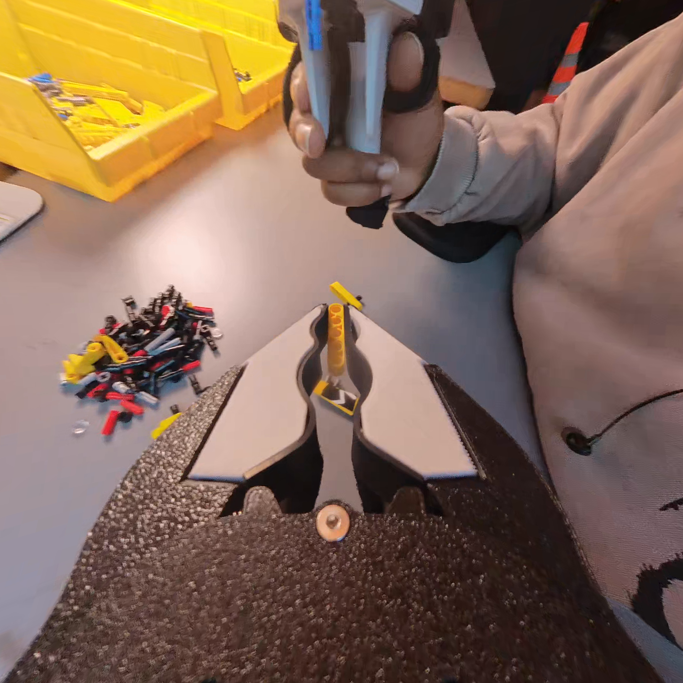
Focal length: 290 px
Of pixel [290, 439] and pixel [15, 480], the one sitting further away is pixel [15, 480].
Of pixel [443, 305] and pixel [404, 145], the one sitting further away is pixel [443, 305].
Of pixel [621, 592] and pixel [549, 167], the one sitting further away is pixel [549, 167].
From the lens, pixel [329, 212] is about 35.2 cm away.
